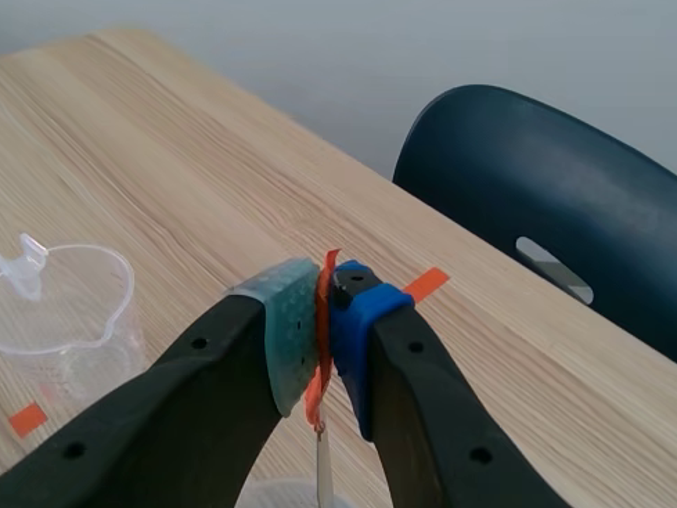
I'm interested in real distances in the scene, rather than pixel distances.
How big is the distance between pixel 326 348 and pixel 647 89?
1051 millimetres

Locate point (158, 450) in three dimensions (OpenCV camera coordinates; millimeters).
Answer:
(-24, 26, 72)

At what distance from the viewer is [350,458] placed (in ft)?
1.188

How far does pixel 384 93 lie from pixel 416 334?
3.303 feet

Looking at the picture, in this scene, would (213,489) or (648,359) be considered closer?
(213,489)

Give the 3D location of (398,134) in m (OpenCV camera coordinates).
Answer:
(0.121, -0.241, 1.101)

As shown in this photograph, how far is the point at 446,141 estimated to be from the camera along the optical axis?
0.600 metres

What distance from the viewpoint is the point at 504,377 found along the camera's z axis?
1.336ft

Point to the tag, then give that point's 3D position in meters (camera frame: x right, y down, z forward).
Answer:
[323,337], at (-0.003, 0.019, 0.122)

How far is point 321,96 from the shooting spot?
1.070 meters

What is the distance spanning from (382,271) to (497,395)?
14.9 centimetres

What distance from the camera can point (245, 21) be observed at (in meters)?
0.992

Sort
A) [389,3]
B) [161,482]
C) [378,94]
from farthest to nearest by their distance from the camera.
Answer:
[378,94] → [389,3] → [161,482]

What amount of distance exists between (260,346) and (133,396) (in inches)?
1.13

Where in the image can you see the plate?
[323,487]

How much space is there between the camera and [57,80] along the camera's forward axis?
0.725 metres

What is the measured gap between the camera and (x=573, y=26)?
901 millimetres

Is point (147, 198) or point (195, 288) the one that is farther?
point (147, 198)

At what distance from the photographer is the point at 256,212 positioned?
54.3 centimetres
